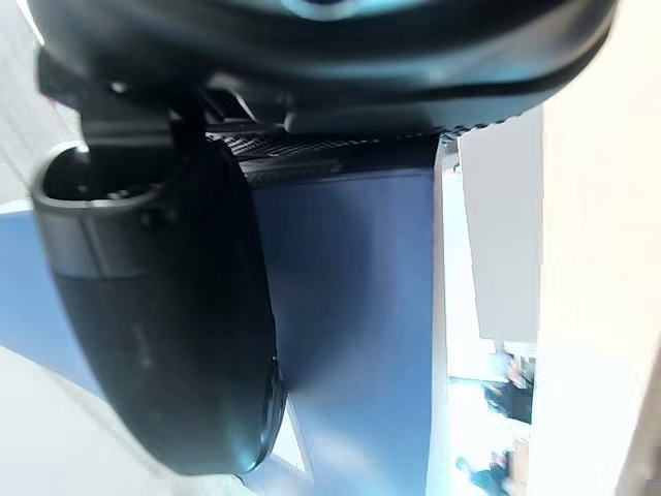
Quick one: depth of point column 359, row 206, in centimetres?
Around 6.8 centimetres.
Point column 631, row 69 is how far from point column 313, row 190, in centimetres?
Around 20.5 centimetres.
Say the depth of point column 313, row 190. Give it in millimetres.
Around 68 millimetres.
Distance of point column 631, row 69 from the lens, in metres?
Around 0.161 metres.
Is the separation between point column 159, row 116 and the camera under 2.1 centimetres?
No.
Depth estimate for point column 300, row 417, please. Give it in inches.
Around 4.0 inches.
